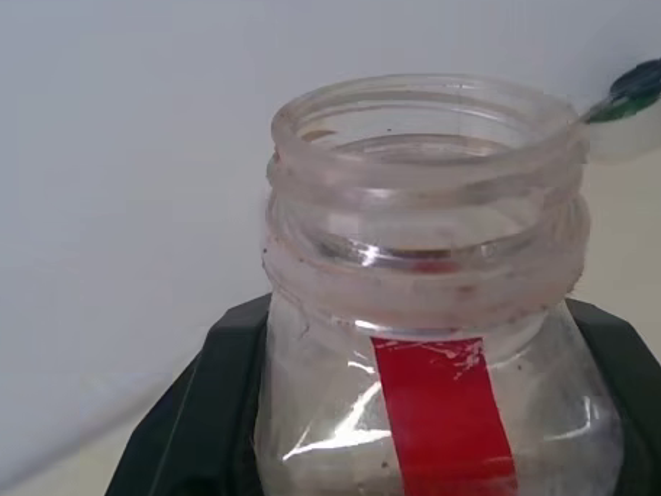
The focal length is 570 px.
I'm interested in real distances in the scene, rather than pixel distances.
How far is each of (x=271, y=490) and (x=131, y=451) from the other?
1.6cm

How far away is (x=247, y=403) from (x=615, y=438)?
4.2cm

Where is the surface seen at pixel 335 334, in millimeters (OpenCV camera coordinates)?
(1, 10, 67)

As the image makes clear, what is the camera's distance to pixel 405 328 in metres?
0.065

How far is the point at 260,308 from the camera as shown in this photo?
0.080 m

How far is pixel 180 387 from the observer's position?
0.234 ft

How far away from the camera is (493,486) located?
60 mm

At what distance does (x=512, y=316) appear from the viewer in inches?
2.54

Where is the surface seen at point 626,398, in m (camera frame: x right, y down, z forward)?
(0.034, 0.017, 0.064)

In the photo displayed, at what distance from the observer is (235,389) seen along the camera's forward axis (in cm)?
6.8

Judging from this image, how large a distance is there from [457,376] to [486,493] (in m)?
0.013

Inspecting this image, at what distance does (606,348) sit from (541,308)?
13 millimetres

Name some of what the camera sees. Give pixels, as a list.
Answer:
- bottle [422, 271]

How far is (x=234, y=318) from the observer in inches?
3.12

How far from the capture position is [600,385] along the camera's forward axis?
0.066 meters
